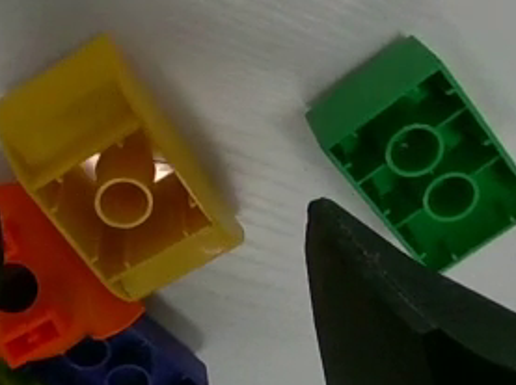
After swapping the purple-blue brick @ x=135, y=378 with the green lego @ x=401, y=129, is the green lego @ x=401, y=129 on the right or left side of the purple-blue brick @ x=135, y=378, as seen by the camera?
Left.
If the green lego @ x=401, y=129 were moved slightly leftward in the frame, would it get farther from the purple-blue brick @ x=135, y=378 in the image?
No.
